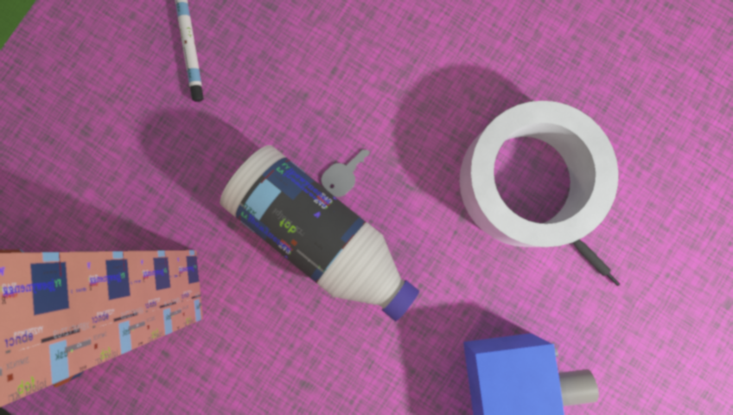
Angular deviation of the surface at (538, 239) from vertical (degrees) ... 90
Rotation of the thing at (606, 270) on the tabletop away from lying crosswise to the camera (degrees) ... 47
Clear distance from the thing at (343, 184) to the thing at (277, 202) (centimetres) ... 1.1
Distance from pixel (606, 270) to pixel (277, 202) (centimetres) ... 26.7
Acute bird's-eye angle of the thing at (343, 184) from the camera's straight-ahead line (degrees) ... 45
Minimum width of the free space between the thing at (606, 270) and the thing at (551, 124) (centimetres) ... 0.8
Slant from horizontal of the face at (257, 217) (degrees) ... 37
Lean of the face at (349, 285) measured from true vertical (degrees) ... 49
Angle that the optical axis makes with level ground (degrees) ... 86
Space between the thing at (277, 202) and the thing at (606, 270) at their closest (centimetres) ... 13.6
